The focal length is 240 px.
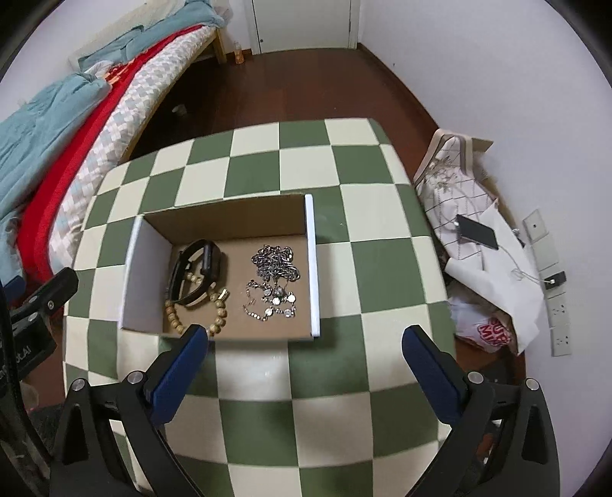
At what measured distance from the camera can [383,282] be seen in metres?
0.238

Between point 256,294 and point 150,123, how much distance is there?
159.7 cm

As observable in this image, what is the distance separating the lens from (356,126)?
1.096 feet

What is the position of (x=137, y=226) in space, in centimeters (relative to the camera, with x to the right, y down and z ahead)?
(-17.1, -3.4, 19.6)

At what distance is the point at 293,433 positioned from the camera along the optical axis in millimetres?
184

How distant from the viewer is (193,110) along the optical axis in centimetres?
111.3

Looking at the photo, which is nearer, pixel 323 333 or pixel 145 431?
pixel 145 431

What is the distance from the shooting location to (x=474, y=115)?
1.973 feet

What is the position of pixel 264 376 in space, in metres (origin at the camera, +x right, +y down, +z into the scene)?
(-0.039, 0.114, 0.208)

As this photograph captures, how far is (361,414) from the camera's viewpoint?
18.9 cm

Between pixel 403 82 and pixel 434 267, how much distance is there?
1.418 meters

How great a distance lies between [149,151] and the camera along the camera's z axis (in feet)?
3.245

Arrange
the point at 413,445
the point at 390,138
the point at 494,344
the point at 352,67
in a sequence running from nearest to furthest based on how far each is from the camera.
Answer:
the point at 413,445 → the point at 494,344 → the point at 390,138 → the point at 352,67

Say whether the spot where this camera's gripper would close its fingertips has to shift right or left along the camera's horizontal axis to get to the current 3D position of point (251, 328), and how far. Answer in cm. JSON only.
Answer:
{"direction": "left", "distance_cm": 5.4}

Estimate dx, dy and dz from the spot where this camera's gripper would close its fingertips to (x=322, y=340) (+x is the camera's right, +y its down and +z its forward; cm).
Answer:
(1.6, 4.2, 9.0)

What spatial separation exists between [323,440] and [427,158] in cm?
70.6

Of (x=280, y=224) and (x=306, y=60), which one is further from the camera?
(x=306, y=60)

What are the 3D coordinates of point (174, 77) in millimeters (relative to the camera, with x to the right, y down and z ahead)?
(-530, -744, 634)

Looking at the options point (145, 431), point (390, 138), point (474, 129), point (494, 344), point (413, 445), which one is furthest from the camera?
point (390, 138)

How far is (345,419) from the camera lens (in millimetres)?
188

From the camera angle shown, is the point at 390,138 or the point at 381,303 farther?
the point at 390,138

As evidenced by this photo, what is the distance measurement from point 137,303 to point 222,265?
0.103 meters

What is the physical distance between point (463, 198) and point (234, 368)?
2.309 ft

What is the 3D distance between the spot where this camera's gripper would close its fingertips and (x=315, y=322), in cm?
2.9

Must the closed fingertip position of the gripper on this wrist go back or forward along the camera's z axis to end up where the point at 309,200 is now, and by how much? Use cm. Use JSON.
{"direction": "forward", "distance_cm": 6.6}

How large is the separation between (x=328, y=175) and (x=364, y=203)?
0.202ft

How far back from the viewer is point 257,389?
203 mm
